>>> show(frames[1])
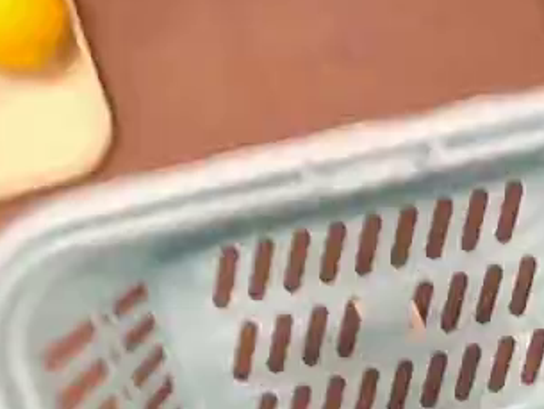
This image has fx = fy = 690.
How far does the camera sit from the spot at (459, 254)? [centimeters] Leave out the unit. 40.8
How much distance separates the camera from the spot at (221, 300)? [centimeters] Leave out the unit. 41.8
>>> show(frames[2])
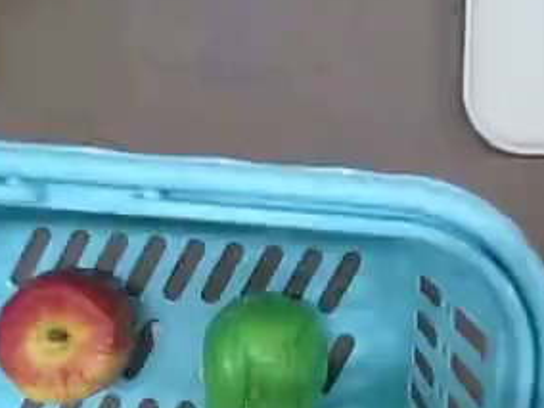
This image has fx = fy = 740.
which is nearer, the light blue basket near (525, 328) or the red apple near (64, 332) light blue basket
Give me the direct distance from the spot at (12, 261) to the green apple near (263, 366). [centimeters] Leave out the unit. 16.9
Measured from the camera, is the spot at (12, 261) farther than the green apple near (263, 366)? yes
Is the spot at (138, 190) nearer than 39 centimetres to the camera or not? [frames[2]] yes
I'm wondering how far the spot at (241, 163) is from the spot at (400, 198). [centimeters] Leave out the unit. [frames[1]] 19.4
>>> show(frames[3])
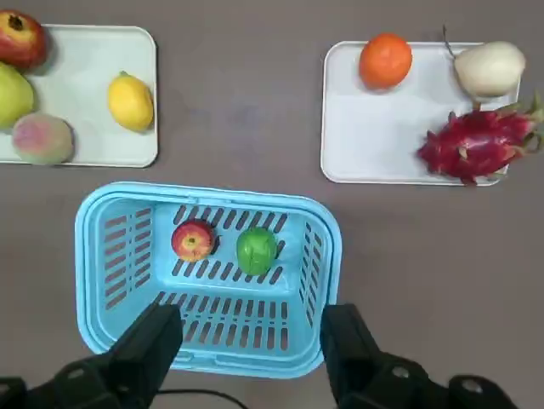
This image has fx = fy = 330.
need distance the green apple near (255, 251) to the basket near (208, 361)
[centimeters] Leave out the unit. 16.3
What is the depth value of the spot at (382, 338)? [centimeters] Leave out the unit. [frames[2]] 41.1
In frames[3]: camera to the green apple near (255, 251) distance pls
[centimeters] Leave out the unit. 50.0
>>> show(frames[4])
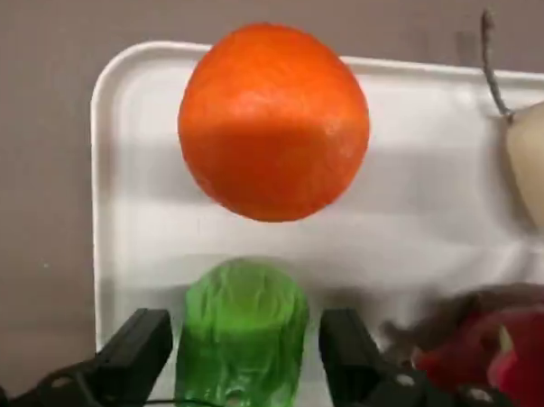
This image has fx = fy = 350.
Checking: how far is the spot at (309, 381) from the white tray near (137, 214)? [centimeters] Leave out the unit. 13.9
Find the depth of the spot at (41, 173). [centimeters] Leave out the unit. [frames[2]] 23.8
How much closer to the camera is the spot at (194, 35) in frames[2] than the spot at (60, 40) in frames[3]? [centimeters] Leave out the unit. 11.9
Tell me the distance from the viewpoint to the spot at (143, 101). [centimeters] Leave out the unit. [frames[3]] 49.5
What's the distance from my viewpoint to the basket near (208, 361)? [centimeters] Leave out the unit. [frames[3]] 42.6
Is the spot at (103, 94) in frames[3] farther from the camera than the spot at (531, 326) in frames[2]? yes
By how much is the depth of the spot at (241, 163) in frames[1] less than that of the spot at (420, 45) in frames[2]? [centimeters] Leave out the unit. 16.4
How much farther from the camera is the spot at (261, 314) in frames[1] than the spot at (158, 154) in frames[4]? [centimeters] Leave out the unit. 23.7
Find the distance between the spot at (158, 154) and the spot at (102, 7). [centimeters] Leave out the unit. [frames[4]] 7.5
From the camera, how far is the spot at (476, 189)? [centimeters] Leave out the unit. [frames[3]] 54.7
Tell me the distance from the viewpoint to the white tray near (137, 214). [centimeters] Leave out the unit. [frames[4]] 18.5
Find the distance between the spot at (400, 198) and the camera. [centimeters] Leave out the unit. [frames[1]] 40.6
